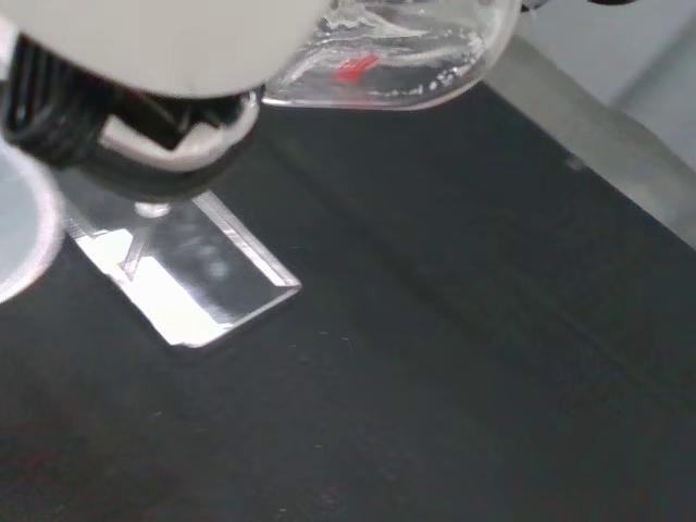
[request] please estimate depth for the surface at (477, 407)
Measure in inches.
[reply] about 17.6 inches
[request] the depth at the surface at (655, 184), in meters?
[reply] about 0.946 meters
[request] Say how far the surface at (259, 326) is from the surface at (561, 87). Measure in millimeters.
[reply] about 728 millimeters
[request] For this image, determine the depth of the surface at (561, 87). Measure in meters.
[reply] about 0.969 meters
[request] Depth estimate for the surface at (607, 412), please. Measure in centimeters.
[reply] about 50.4 centimeters
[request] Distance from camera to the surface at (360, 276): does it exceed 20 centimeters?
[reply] yes
